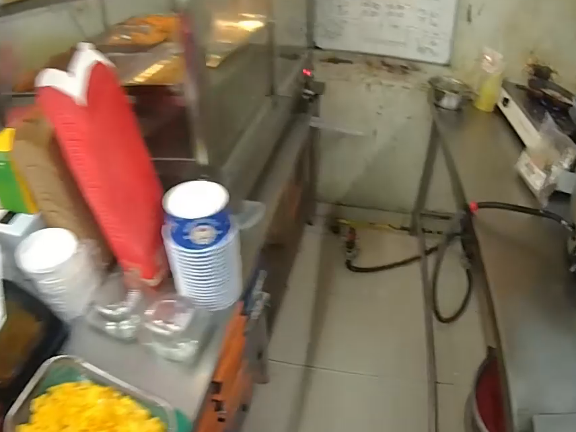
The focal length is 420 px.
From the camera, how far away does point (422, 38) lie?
1516mm

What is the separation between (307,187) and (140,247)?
1.271 meters

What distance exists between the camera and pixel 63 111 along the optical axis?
55.0cm

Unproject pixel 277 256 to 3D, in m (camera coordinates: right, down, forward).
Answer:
(-0.044, 0.173, 1.763)

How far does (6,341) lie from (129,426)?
0.314 m

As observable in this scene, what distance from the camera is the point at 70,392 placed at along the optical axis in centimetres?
60.4

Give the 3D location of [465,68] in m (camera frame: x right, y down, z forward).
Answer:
(0.725, -0.612, 1.521)

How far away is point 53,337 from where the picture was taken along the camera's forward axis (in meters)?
0.700

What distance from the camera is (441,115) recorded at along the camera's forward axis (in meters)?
1.576

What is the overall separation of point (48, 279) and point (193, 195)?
13.62 inches

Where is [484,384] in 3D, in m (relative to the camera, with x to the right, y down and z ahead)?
(0.698, 0.580, 1.257)

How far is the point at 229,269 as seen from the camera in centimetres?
79.0

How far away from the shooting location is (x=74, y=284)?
2.405 ft

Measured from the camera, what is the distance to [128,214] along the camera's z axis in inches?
27.31

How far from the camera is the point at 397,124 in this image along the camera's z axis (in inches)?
67.12

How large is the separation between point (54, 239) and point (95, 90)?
34.1 centimetres
